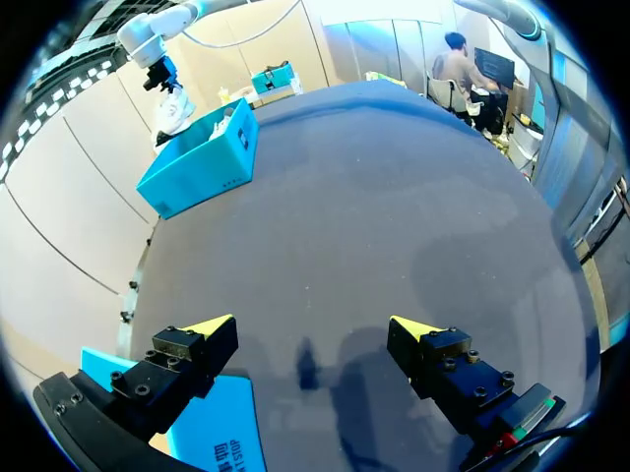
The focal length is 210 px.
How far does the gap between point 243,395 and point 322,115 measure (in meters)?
0.74

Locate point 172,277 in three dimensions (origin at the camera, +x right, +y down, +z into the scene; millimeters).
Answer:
(-292, 77, 359)

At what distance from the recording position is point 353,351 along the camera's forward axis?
0.718ft

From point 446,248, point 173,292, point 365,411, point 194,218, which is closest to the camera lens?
point 365,411

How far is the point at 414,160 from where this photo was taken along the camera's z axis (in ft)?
1.23

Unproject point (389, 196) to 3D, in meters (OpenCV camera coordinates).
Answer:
(0.132, -0.077, 0.337)

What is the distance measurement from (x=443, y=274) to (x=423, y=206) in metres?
0.12

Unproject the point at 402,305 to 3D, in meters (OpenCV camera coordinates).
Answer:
(0.111, 0.080, 0.235)

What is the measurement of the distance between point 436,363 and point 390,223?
27.3cm

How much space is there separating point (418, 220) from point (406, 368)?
270mm

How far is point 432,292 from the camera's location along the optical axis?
9.11 inches

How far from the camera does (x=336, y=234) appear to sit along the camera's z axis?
32.0cm

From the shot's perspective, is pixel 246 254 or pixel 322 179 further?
pixel 322 179

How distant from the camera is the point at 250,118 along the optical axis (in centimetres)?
57.6

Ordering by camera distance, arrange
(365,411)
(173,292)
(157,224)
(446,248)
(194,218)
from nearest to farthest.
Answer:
(365,411), (446,248), (173,292), (194,218), (157,224)

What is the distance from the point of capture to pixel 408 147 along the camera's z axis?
407 mm

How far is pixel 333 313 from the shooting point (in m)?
0.25

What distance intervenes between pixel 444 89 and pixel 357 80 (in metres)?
0.88

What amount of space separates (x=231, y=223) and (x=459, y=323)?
1.385 ft

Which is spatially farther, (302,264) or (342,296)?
(302,264)

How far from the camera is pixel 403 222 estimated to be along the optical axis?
30.2cm

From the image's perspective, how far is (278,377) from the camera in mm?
219

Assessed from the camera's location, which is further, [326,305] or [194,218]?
[194,218]
